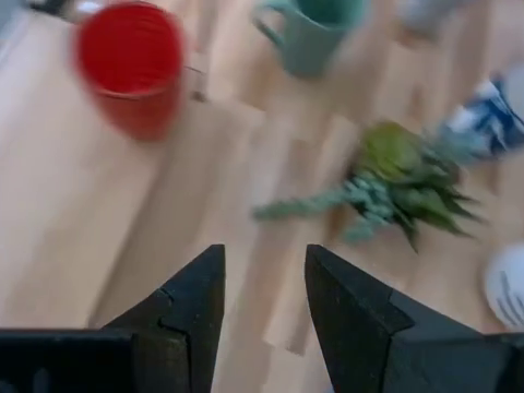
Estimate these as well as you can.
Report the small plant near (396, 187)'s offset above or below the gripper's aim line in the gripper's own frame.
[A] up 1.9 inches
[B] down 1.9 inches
[B] down 1.9 inches
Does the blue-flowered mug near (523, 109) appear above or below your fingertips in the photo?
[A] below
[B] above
[B] above
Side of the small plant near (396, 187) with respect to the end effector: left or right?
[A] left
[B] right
[B] right
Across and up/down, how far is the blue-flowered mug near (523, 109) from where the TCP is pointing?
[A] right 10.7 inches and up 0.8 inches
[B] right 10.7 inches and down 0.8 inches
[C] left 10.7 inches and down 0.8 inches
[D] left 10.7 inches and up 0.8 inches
[A] right 10.7 inches and up 0.8 inches
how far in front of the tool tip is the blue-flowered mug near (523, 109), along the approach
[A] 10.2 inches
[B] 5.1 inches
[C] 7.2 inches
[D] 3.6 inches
[A] 10.2 inches
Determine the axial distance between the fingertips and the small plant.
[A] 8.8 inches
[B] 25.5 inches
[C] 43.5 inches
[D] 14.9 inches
[A] 8.8 inches
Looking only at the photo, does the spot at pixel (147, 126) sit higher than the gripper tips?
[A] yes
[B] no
[A] yes
